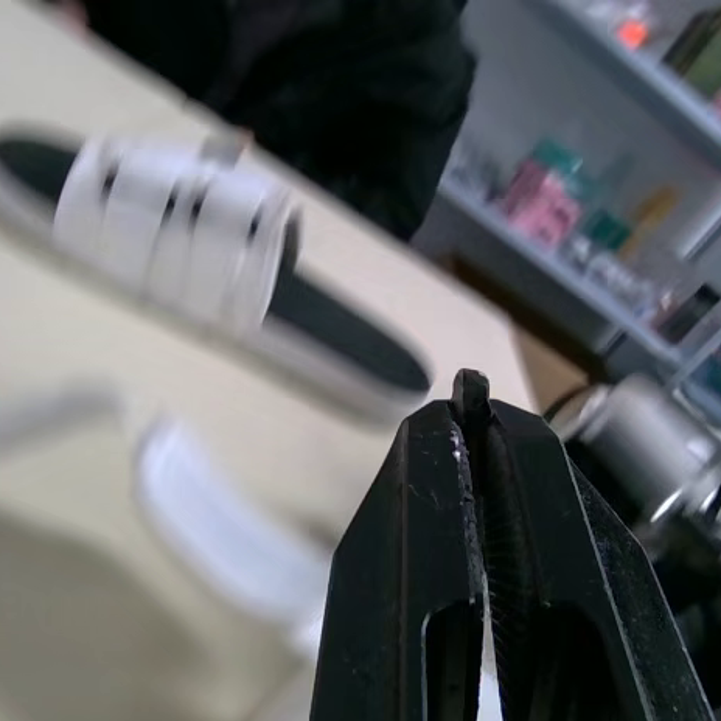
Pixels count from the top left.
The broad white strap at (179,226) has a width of 103 millimeters.
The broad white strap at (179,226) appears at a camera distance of 293 millimeters.
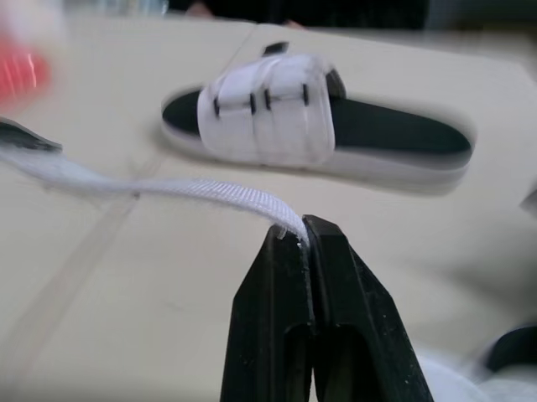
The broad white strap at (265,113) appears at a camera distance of 250 millimeters.
